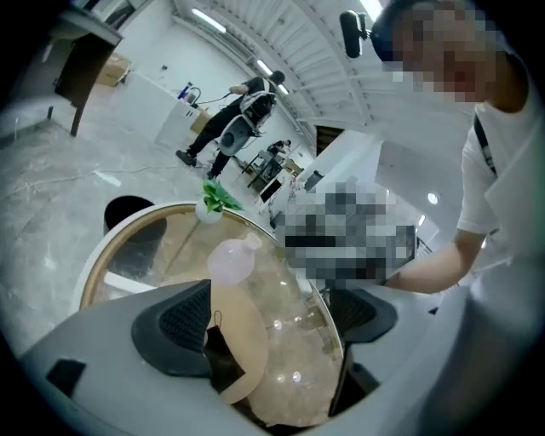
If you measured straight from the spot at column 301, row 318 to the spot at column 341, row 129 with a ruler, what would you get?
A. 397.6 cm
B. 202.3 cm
A
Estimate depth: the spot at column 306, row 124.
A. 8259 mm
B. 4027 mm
B
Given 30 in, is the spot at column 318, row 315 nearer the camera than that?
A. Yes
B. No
A
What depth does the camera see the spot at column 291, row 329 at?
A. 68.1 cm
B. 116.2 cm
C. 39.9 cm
C
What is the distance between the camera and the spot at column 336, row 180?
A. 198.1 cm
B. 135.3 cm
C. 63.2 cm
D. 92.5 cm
A
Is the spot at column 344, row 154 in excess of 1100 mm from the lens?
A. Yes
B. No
A
